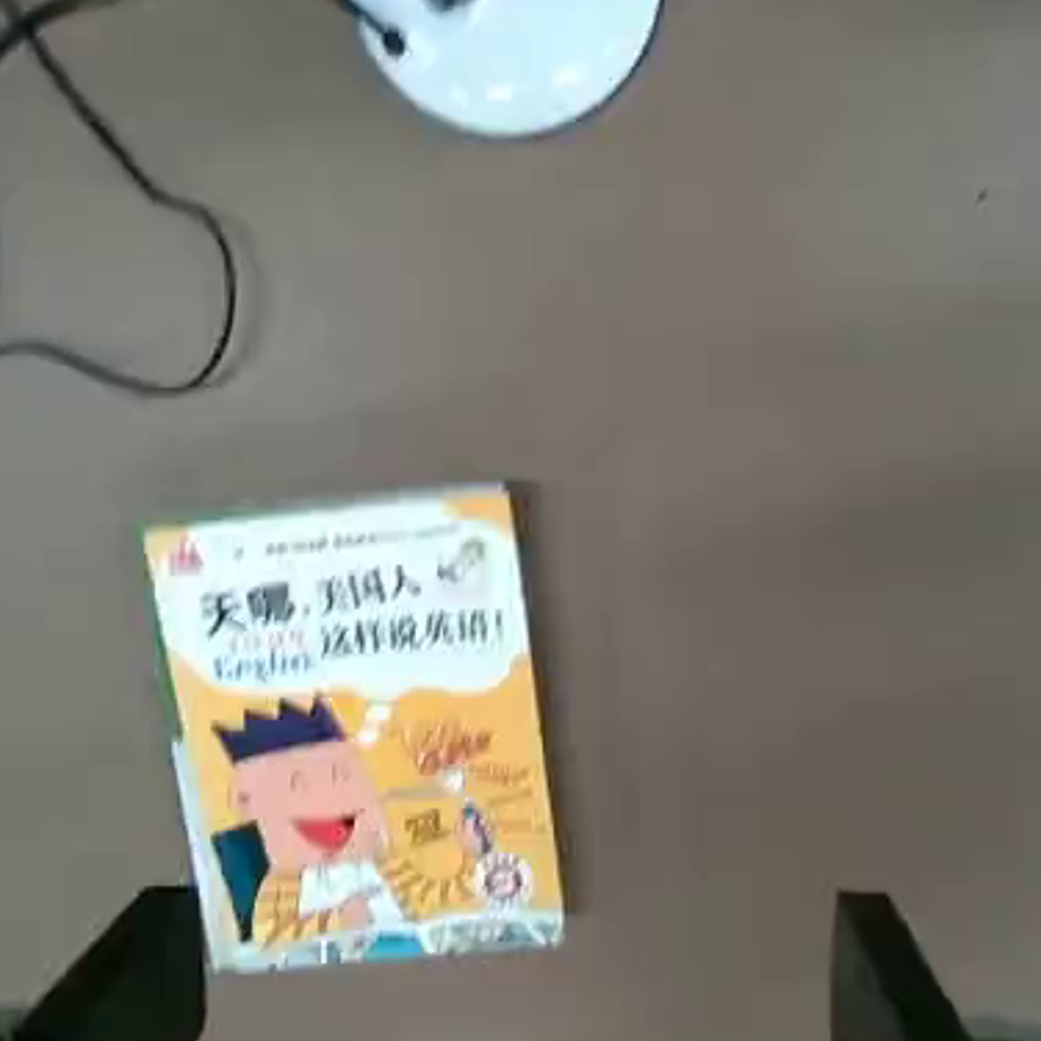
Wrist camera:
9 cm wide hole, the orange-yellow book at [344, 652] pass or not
No
